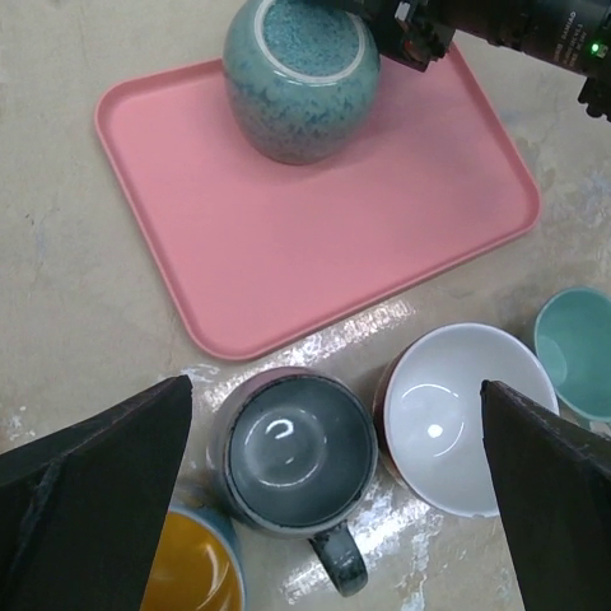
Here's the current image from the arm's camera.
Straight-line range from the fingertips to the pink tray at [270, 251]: 9 inches.
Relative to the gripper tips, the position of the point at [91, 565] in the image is lower.
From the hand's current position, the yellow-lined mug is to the left.
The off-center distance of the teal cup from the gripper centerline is 7 inches right.
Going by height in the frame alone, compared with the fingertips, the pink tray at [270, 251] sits higher.
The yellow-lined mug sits 12 inches from the camera.
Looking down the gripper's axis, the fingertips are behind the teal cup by 6 inches.
